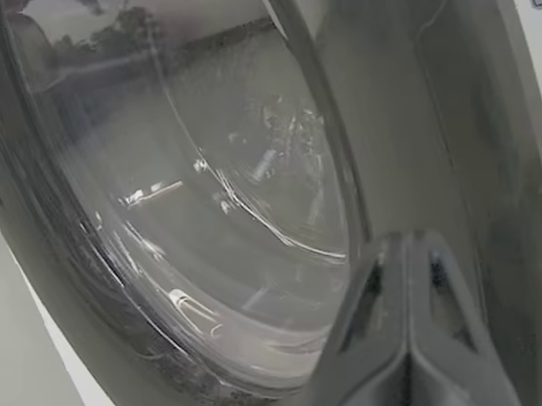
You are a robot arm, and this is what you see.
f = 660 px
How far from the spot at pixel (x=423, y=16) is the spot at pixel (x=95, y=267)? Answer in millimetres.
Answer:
Roughly 347 mm.
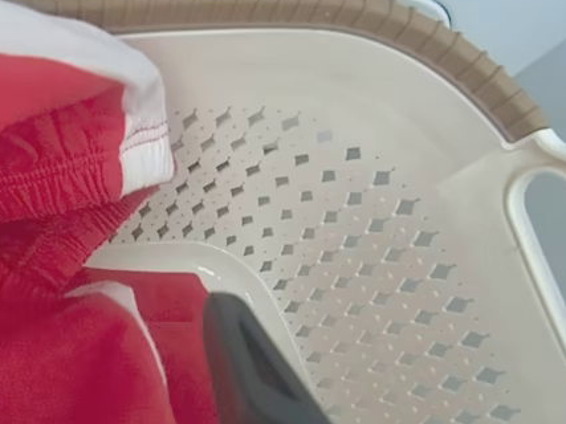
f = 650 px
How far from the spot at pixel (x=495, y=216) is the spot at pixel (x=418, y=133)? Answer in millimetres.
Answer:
Roughly 30 mm.
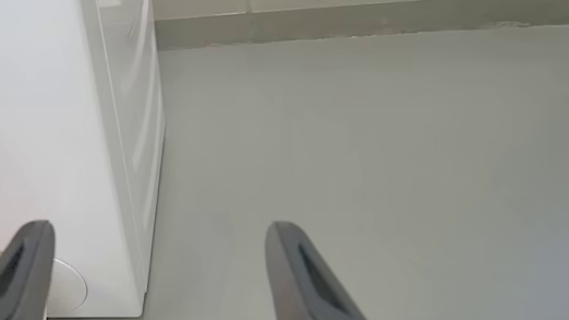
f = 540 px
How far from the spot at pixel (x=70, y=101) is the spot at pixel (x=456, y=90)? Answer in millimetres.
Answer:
Roughly 754 mm.
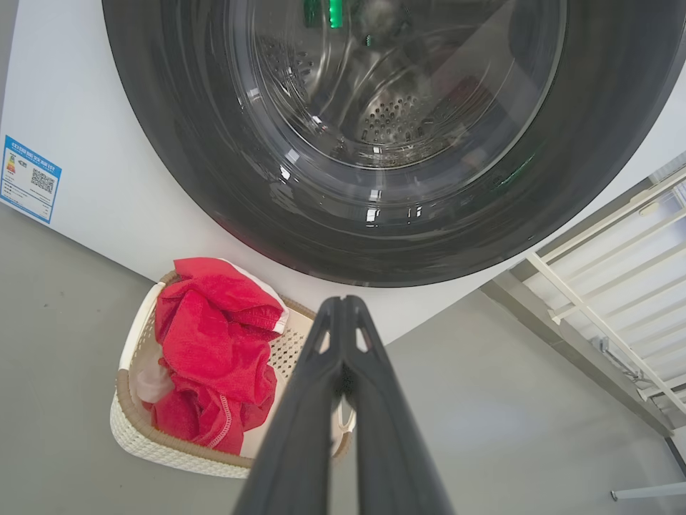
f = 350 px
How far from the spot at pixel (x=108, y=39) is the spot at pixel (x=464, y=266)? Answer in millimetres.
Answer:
Roughly 425 mm.
